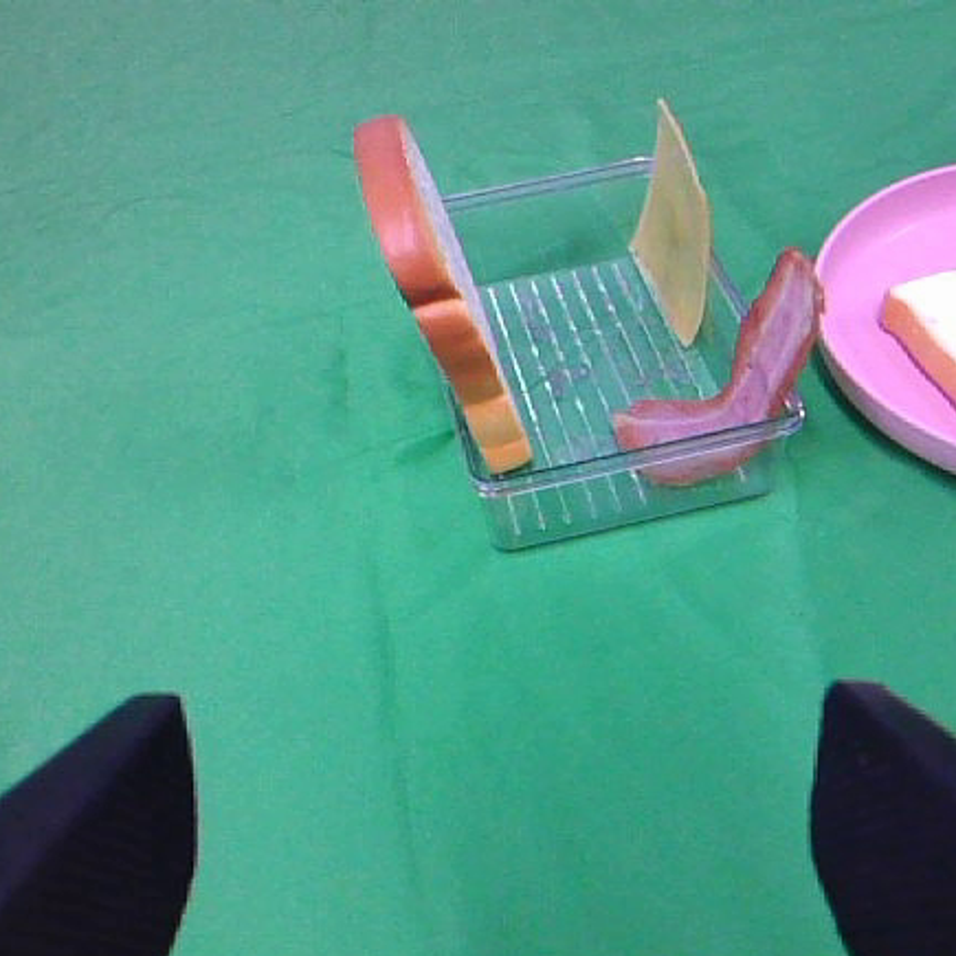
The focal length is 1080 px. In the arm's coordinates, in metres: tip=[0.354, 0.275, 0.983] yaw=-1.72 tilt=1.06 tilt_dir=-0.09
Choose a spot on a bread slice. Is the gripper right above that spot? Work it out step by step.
Bread slice: at (440, 288)
Where the gripper would land: below the image
Gap right in the image ≈ -0.031 m
Gap up in the image ≈ 0.252 m
Image right, in the arm's axes = (cos(yaw), sin(yaw)) = (cos(-1.72), sin(-1.72)) = (-0.149, -0.989)
Image up, in the arm's axes = (-sin(yaw), cos(yaw)) = (0.989, -0.149)
Move = gap right × image right + gap up × image up = -0.031 × (-0.149, -0.989) + 0.252 × (0.989, -0.149) = (0.254, -0.007) m
Target = tip + move = (0.354, 0.275) + (0.254, -0.007) = (0.608, 0.268) m
Length of the move = √(0.254² + (-0.007)²) = 0.254 m
Lined up (within 0.02 m)? 0.254 ≥ 0.02, so no
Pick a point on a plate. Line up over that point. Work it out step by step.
Plate: at (853, 330)
Where the gripper would land: below the image
Gap right in the image ≈ 0.150 m
Gap up in the image ≈ 0.324 m
Image right, in the arm's axes = (cos(yaw), sin(yaw)) = (cos(-1.72), sin(-1.72)) = (-0.149, -0.989)
Image up, in the arm's axes = (-sin(yaw), cos(yaw)) = (0.989, -0.149)
Move = gap right × image right + gap up × image up = 0.150 × (-0.149, -0.989) + 0.324 × (0.989, -0.149) = (0.298, -0.197) m
Target = tip + move = (0.354, 0.275) + (0.298, -0.197) = (0.652, 0.078) m
Length of the move = √(0.298² + (-0.197)²) = 0.357 m
Lined up already (within 0.02 m)? 0.357 ≥ 0.02, so no
